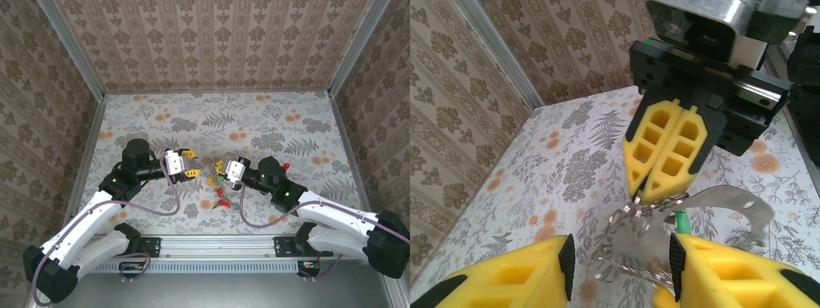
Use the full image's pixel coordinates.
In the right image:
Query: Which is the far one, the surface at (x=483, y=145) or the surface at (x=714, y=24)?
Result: surface at (x=483, y=145)
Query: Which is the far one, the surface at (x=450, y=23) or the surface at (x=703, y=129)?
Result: surface at (x=450, y=23)
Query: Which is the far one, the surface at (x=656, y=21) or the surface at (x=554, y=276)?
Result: surface at (x=656, y=21)
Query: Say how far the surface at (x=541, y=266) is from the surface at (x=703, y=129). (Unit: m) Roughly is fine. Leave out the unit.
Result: 0.11
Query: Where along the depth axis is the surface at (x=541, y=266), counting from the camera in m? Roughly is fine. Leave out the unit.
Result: 0.07
